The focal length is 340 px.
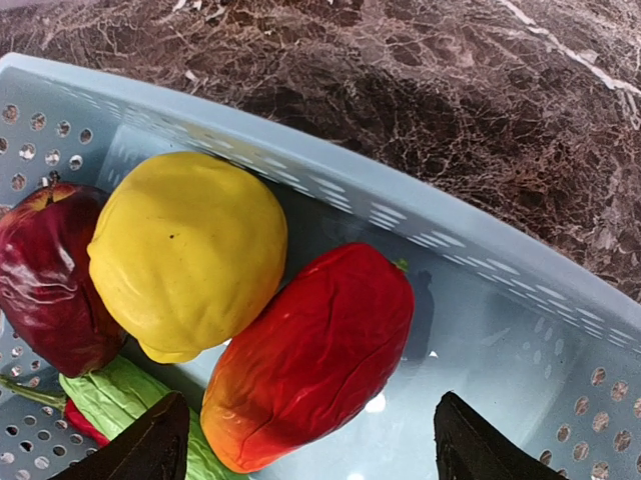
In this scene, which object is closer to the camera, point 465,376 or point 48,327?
point 48,327

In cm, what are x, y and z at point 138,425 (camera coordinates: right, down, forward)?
(-4.3, 4.6, 7.0)

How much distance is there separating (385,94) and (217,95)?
0.08 meters

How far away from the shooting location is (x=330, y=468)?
145mm

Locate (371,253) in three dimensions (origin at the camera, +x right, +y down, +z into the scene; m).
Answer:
(0.020, 0.004, 0.114)

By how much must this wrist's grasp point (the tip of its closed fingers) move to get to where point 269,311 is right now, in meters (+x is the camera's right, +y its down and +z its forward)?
(-0.014, -0.029, 0.016)

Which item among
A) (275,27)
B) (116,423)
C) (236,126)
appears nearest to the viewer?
(236,126)

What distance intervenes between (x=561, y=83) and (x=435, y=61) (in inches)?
2.62

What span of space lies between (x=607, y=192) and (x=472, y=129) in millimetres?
78

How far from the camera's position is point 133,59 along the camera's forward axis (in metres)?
0.17

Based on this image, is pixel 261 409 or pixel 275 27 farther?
pixel 275 27

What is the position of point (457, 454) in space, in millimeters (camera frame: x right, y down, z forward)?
(40, 58, 75)

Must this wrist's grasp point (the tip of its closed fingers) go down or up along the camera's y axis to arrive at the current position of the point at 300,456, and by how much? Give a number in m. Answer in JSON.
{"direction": "down", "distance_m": 0.056}

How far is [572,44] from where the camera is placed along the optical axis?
122 mm

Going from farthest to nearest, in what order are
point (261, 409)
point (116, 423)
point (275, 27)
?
point (275, 27), point (116, 423), point (261, 409)

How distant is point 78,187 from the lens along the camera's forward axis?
12.1 cm

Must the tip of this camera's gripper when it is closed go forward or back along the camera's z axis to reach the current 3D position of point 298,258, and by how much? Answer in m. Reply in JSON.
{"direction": "forward", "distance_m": 0.054}

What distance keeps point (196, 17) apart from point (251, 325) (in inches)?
6.56

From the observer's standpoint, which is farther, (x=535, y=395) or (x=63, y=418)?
(x=63, y=418)

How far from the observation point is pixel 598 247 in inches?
4.89

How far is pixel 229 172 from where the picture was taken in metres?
0.11

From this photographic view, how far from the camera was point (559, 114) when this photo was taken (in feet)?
0.41

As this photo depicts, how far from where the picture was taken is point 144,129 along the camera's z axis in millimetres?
148

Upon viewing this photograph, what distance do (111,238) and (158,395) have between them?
9.5cm

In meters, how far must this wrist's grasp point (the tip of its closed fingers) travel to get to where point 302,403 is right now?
0.008

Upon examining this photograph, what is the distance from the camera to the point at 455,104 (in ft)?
0.45

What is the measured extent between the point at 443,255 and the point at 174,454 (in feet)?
0.38
